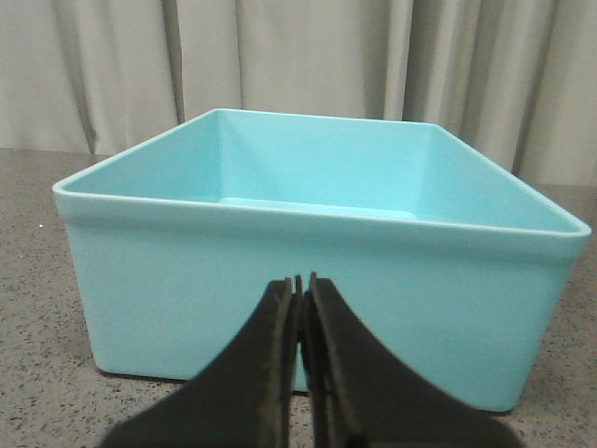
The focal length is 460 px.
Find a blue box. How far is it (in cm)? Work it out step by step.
Position in the image: (451, 257)
Edges: (67, 228), (566, 277)
Apparent size = sqrt((566 - 67)^2 + (277 - 228)^2) = 501 px
Physical size: about 22.3 cm
Distance from the camera = focal length * physical size / apparent size = 460 * 22.3 / 501 = 20.5 cm
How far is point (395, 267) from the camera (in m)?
0.203
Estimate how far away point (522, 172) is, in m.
0.729
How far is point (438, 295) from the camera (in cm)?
20.7
